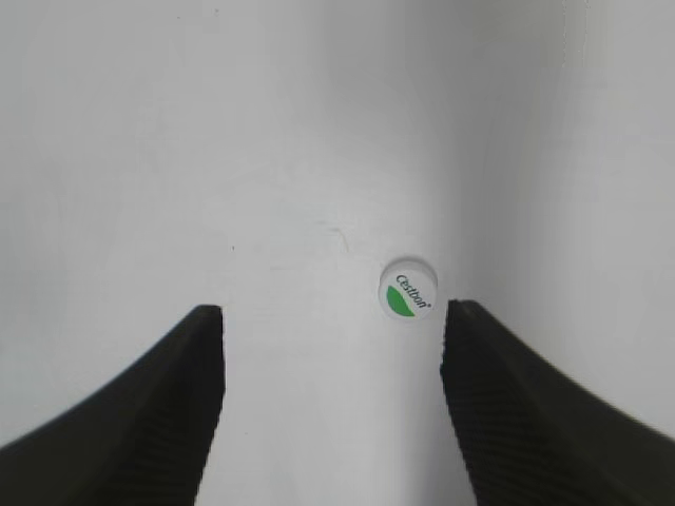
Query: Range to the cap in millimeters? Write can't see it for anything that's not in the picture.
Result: 279
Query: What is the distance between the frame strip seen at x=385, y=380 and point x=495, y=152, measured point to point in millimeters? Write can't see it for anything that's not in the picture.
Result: can't see it
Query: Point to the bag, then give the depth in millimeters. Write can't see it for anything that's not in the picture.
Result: can't see it
